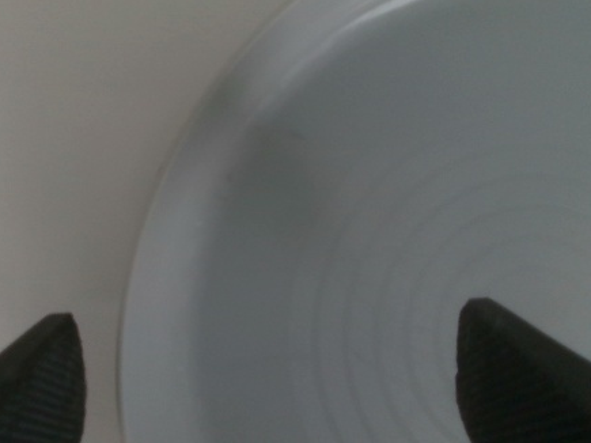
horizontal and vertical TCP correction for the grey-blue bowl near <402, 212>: right 3.3 cm and up 1.3 cm
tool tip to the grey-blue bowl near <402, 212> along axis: 4.2 cm
